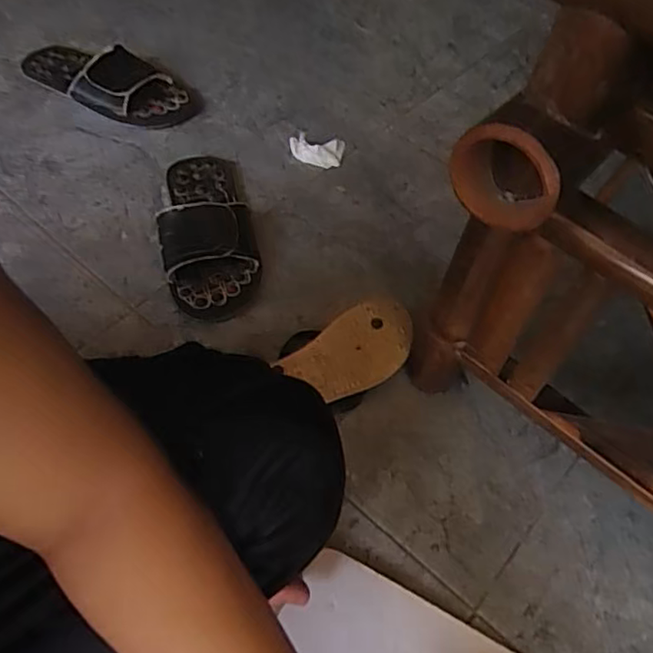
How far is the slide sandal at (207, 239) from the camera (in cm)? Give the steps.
Endpoints: (188, 157), (224, 318)
Physical span ≈ 21.4 cm
Span in pixels = √((224 - 188)² + (318 - 157)²) = 165 px
Focal length ≈ 620 px
Distance = focal length × physical span / span in pixels = 620 × 21.4 / 165 = 80.4 cm
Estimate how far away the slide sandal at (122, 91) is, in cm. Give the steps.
Endpoints: (44, 47), (190, 119)
Physical span ≈ 24.7 cm
Span in pixels = √((190 - 44)² + (119 - 47)²) = 163 px
Distance = focal length × physical span / span in pixels = 620 × 24.7 / 163 = 94.0 cm
